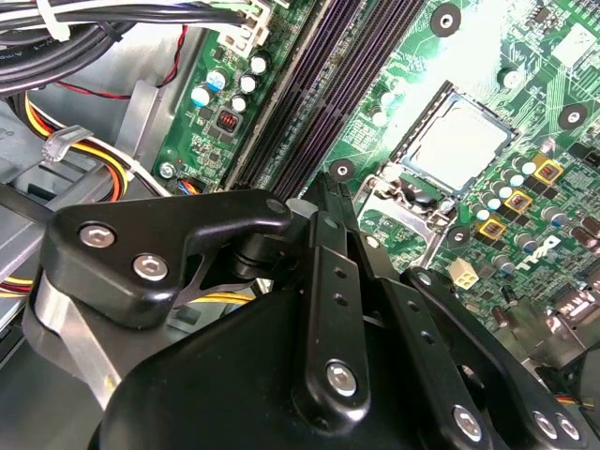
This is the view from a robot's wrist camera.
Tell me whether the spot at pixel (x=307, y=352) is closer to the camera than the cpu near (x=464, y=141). yes
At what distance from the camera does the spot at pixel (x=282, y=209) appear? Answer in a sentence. The spot at pixel (x=282, y=209) sits about 11.1 centimeters away.
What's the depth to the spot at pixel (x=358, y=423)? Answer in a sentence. The depth is 6.3 centimeters.
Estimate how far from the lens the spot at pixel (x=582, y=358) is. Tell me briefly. 17.1 centimeters or so.
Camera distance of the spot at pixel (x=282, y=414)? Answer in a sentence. It's 5.8 centimeters away.
